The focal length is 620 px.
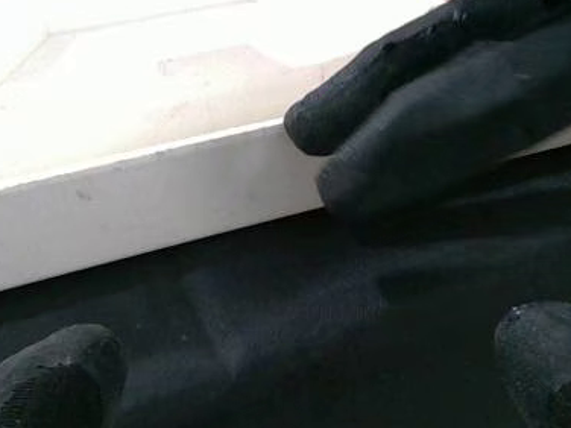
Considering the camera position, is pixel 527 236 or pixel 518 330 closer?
pixel 518 330

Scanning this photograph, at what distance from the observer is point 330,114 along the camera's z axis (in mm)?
177

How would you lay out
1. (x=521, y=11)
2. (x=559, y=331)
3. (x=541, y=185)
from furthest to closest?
(x=541, y=185) > (x=521, y=11) > (x=559, y=331)

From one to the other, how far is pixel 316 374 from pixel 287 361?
1.0 cm

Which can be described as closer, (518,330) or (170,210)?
(518,330)

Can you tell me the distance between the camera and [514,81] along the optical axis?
0.457ft

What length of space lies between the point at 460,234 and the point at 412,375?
53 millimetres

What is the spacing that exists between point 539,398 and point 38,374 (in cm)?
6.6

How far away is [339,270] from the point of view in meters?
0.207

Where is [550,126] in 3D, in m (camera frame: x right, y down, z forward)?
(0.059, -0.019, 0.141)

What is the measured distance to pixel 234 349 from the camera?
18.5cm

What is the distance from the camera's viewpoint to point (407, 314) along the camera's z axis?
0.646ft

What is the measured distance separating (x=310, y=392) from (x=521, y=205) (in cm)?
10.6

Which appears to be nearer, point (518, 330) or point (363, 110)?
point (518, 330)

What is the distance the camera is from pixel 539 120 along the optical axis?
13.9 centimetres

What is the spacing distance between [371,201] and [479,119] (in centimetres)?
3.2

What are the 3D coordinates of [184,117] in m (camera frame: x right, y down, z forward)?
(-0.036, -0.034, 0.227)

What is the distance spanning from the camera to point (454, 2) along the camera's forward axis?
17.1 centimetres

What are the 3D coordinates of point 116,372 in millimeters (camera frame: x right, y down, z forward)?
(-26, 24, 92)

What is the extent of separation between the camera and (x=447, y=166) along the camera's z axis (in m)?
0.144

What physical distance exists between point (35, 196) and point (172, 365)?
62mm

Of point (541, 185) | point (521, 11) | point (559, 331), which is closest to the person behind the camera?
point (559, 331)

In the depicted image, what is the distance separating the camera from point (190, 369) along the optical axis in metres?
0.181
